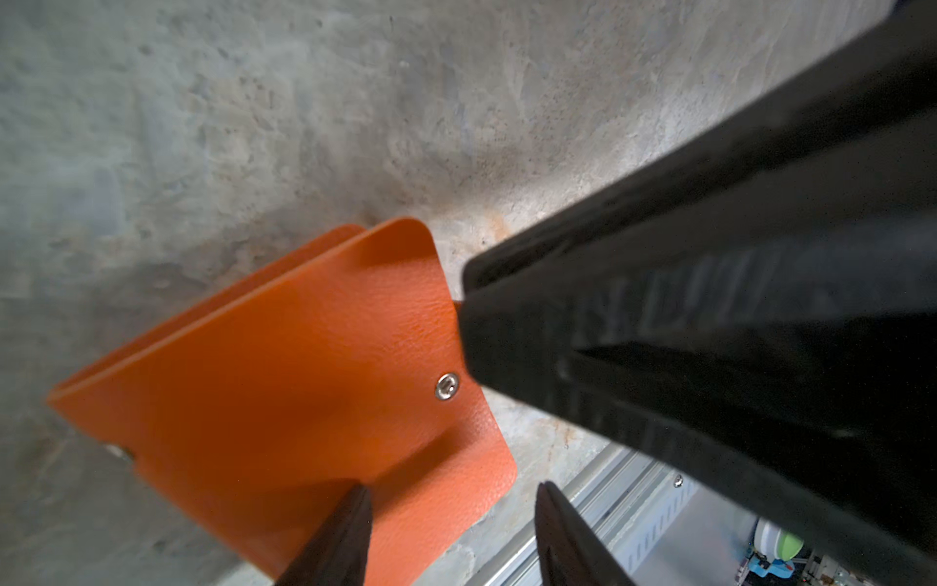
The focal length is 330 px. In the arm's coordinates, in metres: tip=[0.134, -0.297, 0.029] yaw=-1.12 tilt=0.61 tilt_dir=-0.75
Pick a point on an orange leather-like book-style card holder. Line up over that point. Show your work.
Orange leather-like book-style card holder: pixel (271, 401)
Spot straight below the gripper: (428, 475)
Offset right in the picture ~ -0.040 m
Offset up in the picture ~ 0.037 m
Picture right, in the arm's axes = (cos(yaw), sin(yaw)) = (cos(-1.12), sin(-1.12)) = (0.436, -0.900)
Picture up, in the arm's axes = (-sin(yaw), cos(yaw)) = (0.900, 0.436)
Move = offset right * picture right + offset up * picture up = -0.040 * (0.436, -0.900) + 0.037 * (0.900, 0.436) = (0.016, 0.052) m
Target = tip + move = (0.134, -0.297) + (0.016, 0.052) = (0.150, -0.245) m
Length of the move = sqrt(0.016**2 + 0.052**2) = 0.054 m
Already lined up (within 0.02 m)? 0.054 >= 0.02, so no
